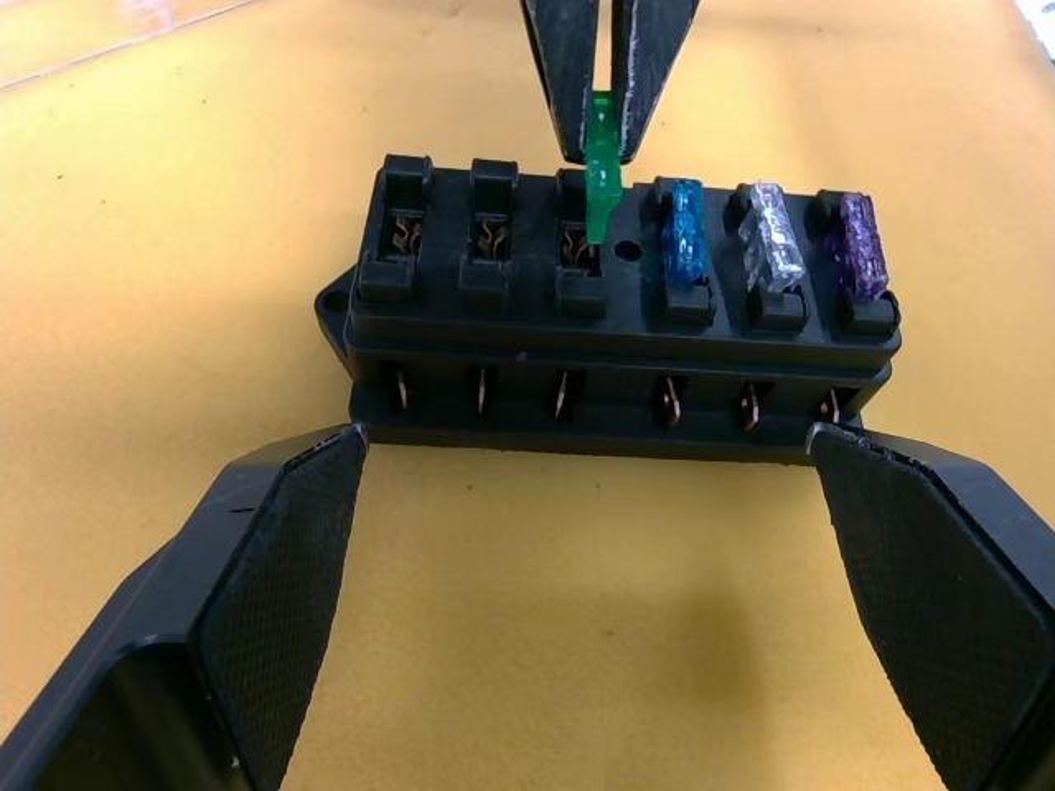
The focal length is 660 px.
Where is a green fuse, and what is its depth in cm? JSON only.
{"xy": [604, 160], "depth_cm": 9.5}
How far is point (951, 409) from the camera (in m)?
0.13
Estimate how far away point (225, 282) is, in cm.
13.8
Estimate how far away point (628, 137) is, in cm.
9.5
